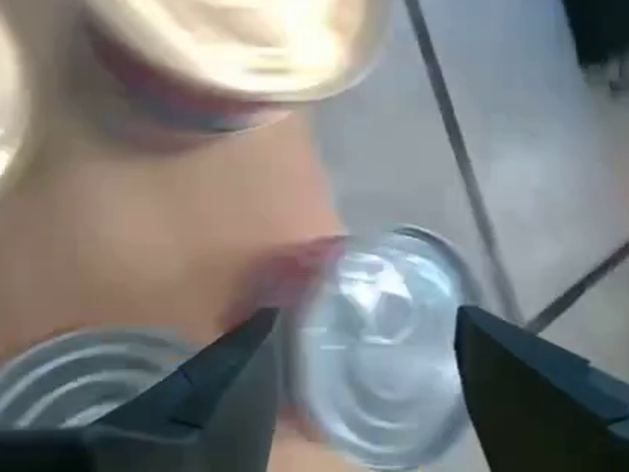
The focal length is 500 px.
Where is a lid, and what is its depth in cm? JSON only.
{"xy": [376, 371], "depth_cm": 16.6}
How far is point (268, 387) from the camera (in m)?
0.09
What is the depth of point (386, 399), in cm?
16.7
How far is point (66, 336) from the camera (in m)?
0.17
